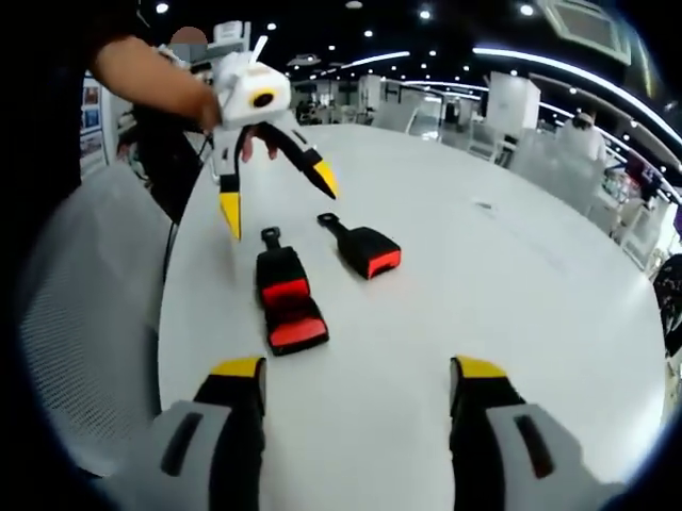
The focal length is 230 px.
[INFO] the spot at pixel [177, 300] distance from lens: 21.2 cm
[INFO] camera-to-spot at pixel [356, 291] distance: 23.9 cm
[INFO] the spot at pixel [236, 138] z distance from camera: 19.3 cm
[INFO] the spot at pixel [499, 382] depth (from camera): 7.1 cm
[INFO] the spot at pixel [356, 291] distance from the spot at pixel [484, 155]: 289.6 cm
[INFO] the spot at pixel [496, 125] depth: 313.6 cm
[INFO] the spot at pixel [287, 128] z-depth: 21.4 cm
